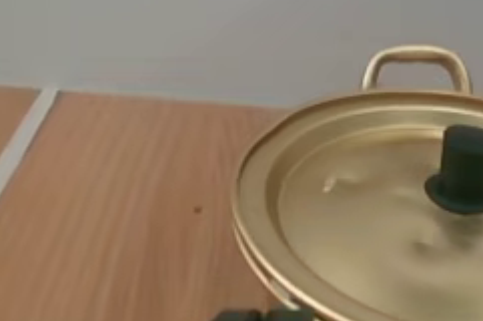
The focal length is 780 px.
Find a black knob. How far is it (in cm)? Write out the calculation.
Location: (465, 167)
Opposite edges: (460, 213), (470, 125)
Size in the image = √((470 − 460)² + (213 − 125)²) = 89 px
True size ≈ 3.2 cm
Depth = focal length × true size / size in the image = 780 × 3.2 / 89 = 28.0 cm
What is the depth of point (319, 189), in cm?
29.2
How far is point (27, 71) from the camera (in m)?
0.48
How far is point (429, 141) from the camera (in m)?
0.33
